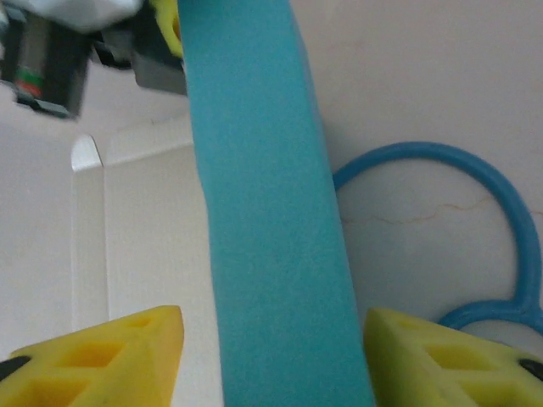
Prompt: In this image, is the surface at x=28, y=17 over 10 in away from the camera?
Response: no

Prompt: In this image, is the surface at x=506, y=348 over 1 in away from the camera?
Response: yes

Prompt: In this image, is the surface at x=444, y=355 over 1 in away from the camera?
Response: yes

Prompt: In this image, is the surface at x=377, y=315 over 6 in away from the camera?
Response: no

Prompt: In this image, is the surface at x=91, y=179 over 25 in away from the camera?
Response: no

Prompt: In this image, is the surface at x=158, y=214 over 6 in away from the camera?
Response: yes

